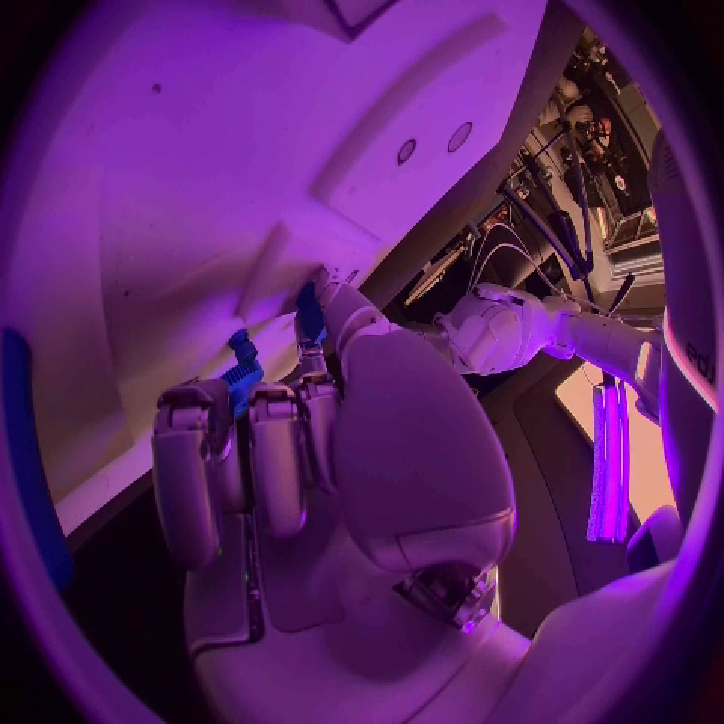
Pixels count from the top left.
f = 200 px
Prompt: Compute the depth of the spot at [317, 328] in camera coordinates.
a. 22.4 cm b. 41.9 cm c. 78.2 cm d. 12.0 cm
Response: d

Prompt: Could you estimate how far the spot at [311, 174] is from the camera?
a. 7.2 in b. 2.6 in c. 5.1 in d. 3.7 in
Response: b

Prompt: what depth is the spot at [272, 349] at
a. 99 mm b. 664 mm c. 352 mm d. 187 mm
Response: d

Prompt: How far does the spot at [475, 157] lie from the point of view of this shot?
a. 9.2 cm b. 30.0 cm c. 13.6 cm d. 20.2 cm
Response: c

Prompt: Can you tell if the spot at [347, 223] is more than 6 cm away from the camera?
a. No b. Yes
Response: b

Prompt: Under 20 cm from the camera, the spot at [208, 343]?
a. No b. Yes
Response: b

